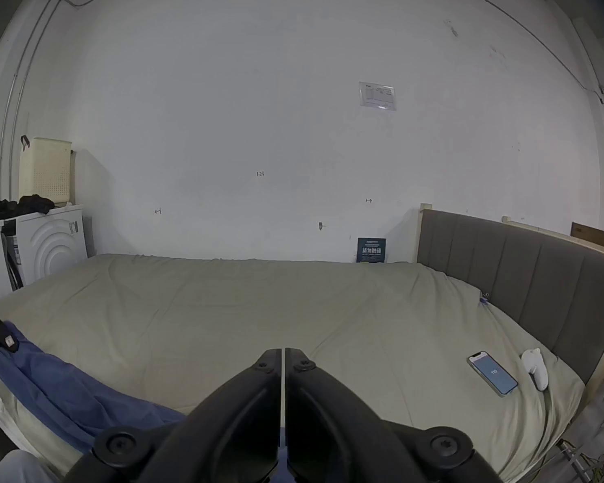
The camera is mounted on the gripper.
* **pixel (x=379, y=91) z-depth:** 1142 millimeters
* **pixel (x=131, y=109) distance to camera:** 1072 millimeters
* **true distance pixel (x=273, y=244) to pixel (x=376, y=279):** 606 millimeters
* **camera range to pixel (x=91, y=245):** 1220 millimeters
* **line length pixel (x=106, y=127) to pixel (x=379, y=91):** 1786 millimeters
